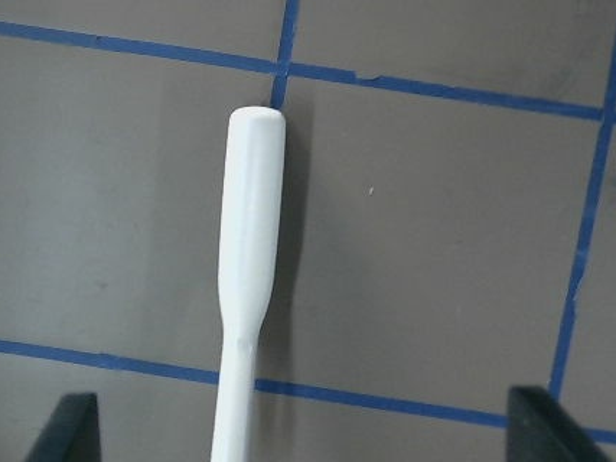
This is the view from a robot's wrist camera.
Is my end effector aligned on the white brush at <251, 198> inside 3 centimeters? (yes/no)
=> yes
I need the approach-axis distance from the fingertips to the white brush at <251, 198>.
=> ~28.9 centimeters
